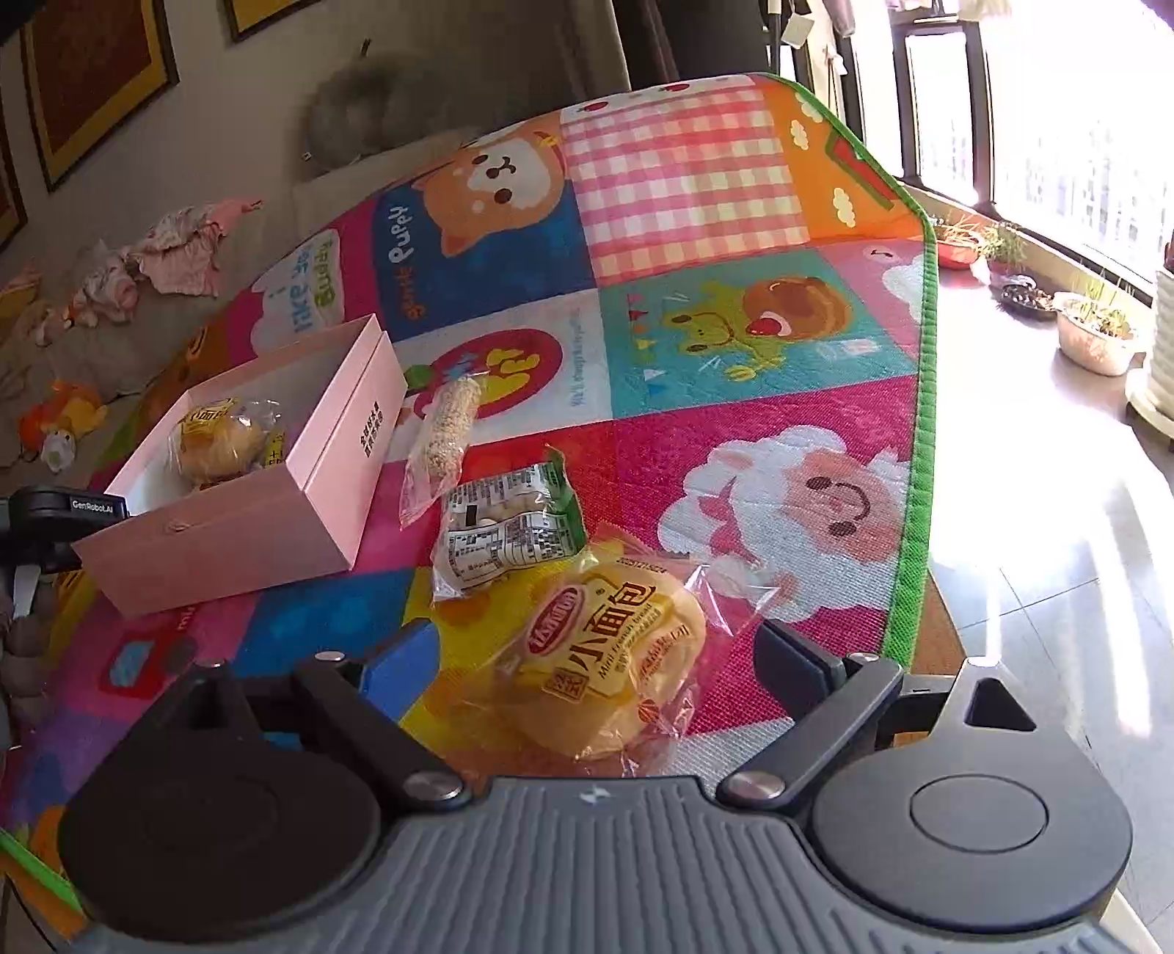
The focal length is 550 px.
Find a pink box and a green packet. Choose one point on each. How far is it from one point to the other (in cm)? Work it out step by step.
Pink box: pixel (291, 521), depth ≈ 23.9 cm
Green packet: pixel (519, 518), depth ≈ 23.6 cm
Offset across the image ≈ 11.5 cm
Depth offset = 23.9 − 23.6 = 0.3 cm
Total distance = √(offset across the image² + depth offset²) = √(11.5² + 0.3²) = 11.5 cm
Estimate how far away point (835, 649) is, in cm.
17.6
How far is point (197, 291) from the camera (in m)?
1.008
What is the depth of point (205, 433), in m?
0.316
